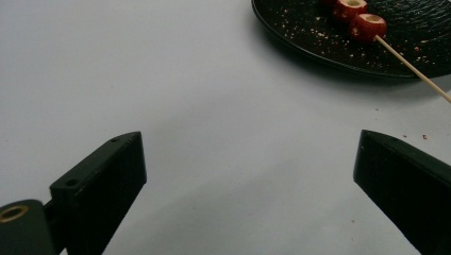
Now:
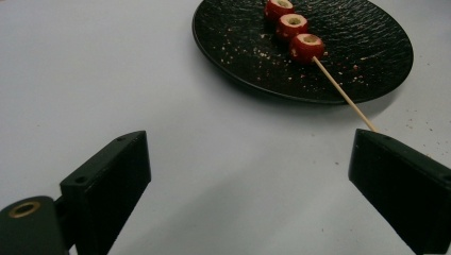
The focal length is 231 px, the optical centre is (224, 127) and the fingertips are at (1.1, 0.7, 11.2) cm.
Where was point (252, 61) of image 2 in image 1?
[311, 39]
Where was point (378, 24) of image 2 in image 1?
[436, 11]
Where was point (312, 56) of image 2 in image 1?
[374, 35]
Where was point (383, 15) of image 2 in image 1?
[442, 1]
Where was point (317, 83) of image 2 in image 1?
[380, 61]
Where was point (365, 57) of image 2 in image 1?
[426, 40]
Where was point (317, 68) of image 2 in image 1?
[379, 47]
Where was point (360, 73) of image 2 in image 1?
[423, 54]
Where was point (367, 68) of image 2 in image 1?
[430, 50]
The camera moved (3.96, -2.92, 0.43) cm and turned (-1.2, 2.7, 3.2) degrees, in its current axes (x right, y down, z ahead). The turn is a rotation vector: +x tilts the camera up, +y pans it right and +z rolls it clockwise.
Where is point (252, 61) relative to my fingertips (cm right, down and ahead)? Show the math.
Same point in image 1: (311, 39)
Lens distortion: small
Without the rotation = (311, 39) rotated by (1.2, -2.7, -3.2) degrees = (294, 30)
Parallax in x = 294 − 252 = 42 px
Pixels from centre = 294 − 224 = 70 px
Depth = (focal length × move right − pixels from centre × move ahead) / parallax = (231 × 3.96 − 70 × 0.43) / 42 = (914.76 − 30.1) / 42 = 884.66 / 42 = 21.1 cm
Right of the camera = (x − centre x) × depth / focal length = (252 − 224) × 21.1 / 231 = 2.6 cm
Down from the camera = (y − centre y) × depth / focal length = (61 − 127) × 21.1 / 231 = -6.0 cm
From the fingertips = (right, down, depth) − fingertips = (2.6, -6.0, 21.1) − (1.1, 0.7, 11.2) = (1.5, -6.7, 9.9) cm
Between the fingers? no
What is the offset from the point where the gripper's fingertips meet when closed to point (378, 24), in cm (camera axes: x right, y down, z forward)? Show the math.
Same point in image 1: (436, 11)
Lens distortion: small
Without the rotation = (436, 11) rotated by (1.2, -2.7, -3.2) degrees = (412, -1)
Parallax in x = 412 − 378 = 34 px
Pixels from centre = 412 − 224 = 188 px
Depth = (focal length × move right − pixels from centre × move ahead) / parallax = (231 × 3.96 − 188 × 0.43) / 34 = (914.76 − 80.84) / 34 = 833.92 / 34 = 24.5 cm
Right of the camera ≈ 16.5 cm
Down from the camera ≈ -11.0 cm
From the fingertips = (right, down, depth) − fingertips = (16.5, -11.0, 24.5) − (1.1, 0.7, 11.2) = (15.4, -11.7, 13.3) cm
Between the fingers? no
